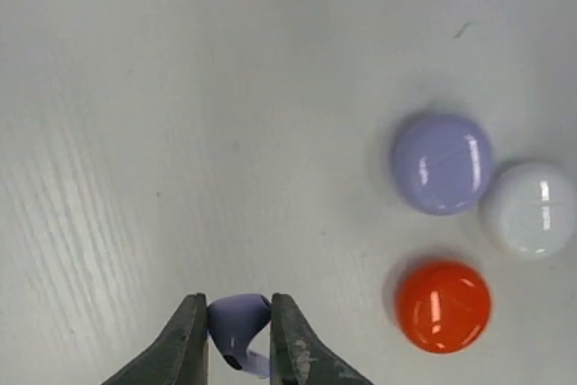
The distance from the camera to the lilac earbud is 0.140 m.
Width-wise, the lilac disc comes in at 0.050 m.
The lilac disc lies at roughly 0.274 m from the camera.
